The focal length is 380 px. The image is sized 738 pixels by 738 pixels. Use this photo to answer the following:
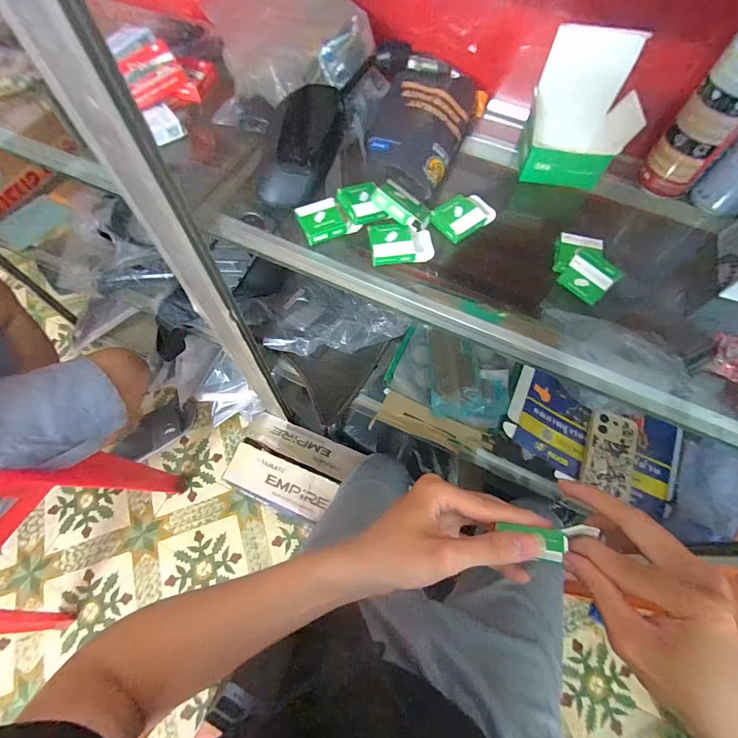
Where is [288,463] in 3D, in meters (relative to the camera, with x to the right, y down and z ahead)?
(-0.188, 0.221, 0.900)

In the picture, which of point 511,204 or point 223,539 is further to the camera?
point 223,539

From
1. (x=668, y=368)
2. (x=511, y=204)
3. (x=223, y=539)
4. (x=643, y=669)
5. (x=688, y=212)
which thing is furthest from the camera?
(x=223, y=539)

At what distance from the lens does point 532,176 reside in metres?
0.466

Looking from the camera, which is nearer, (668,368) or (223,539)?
(668,368)

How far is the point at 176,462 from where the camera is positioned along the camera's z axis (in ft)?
3.604

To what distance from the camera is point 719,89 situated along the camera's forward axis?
37.1 centimetres

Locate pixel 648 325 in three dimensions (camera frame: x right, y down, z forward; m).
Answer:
(0.431, -0.068, 0.593)

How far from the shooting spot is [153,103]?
47.1 cm

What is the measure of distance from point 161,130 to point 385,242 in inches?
12.75

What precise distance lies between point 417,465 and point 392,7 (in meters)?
0.866

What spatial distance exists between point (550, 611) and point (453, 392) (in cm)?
35.9

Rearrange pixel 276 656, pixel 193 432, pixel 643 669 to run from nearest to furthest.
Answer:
1. pixel 643 669
2. pixel 276 656
3. pixel 193 432

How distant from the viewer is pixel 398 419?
68.4 centimetres

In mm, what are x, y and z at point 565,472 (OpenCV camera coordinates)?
(333, 174, 649)

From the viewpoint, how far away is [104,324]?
3.707 ft

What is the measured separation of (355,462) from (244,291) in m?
0.463

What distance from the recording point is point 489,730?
0.444 meters

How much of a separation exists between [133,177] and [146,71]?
21.2 centimetres

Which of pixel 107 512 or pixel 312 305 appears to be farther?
pixel 107 512

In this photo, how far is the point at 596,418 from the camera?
677mm

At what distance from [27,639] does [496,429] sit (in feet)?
3.749

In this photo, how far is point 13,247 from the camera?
89.5cm
